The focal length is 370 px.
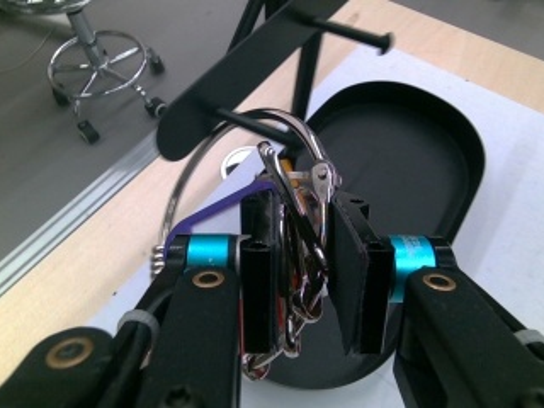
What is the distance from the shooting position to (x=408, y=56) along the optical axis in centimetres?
43.2

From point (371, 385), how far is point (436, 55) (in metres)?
0.398

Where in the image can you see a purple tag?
(213, 209)

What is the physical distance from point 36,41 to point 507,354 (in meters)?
1.754

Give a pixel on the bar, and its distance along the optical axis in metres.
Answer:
(245, 68), 0.144 metres

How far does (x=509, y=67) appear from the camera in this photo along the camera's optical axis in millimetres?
453

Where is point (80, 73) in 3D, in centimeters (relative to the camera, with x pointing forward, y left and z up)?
(125.1, 65.8, 44.8)

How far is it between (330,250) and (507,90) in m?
0.448

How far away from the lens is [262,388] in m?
0.253

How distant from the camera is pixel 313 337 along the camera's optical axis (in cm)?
27.0

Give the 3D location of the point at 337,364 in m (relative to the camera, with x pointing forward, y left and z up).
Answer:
(0.261, -0.046, -0.114)

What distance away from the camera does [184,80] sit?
4.203 feet

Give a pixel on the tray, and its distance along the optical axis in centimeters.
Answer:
(415, 153), 35.7 centimeters

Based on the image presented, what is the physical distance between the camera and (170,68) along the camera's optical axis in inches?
51.60

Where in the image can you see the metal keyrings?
(300, 230)

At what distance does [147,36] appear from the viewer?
1.396m

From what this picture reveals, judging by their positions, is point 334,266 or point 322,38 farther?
point 322,38

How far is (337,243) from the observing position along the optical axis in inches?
3.62

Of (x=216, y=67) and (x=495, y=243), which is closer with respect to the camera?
(x=216, y=67)

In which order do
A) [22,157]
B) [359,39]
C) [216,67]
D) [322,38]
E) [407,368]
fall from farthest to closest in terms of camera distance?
[22,157], [322,38], [359,39], [216,67], [407,368]

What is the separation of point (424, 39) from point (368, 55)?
104mm
